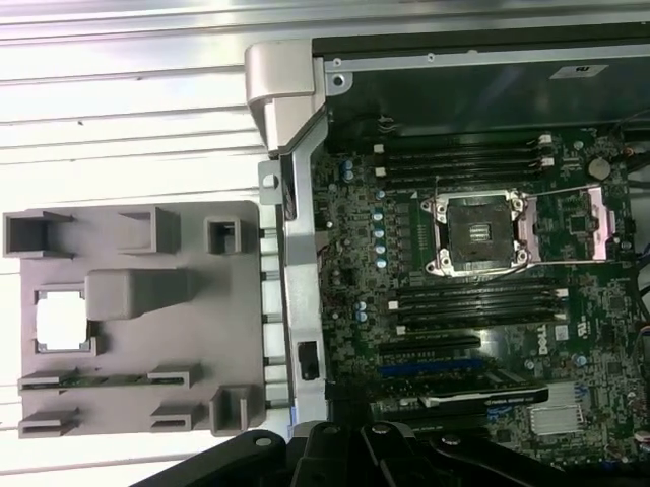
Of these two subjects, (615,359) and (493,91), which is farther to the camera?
(615,359)

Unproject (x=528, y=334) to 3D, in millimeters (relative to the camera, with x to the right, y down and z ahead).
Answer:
(185, 76, 359)

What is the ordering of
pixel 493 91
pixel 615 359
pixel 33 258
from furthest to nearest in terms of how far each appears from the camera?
pixel 615 359 → pixel 33 258 → pixel 493 91

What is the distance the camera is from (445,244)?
1.176ft

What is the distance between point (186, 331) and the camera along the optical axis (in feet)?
1.194

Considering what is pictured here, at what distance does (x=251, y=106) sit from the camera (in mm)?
219

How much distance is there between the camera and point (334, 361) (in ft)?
1.155

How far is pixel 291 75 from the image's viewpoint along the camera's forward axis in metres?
0.210

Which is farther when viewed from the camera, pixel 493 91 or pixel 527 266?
pixel 527 266

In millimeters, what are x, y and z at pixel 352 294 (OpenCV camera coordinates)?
(26, 40, 357)

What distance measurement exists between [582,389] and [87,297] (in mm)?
401

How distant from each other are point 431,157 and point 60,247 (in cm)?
34.7

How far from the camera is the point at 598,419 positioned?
0.357 meters

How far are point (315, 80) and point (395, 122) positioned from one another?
13.6 centimetres

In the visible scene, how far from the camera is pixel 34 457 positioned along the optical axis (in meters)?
0.363

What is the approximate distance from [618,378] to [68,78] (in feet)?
1.903

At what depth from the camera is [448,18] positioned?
1.278ft

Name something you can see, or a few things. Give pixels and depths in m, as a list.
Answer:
- cpu (61, 320): 0.347 m
- dark square socket (476, 232): 0.358 m
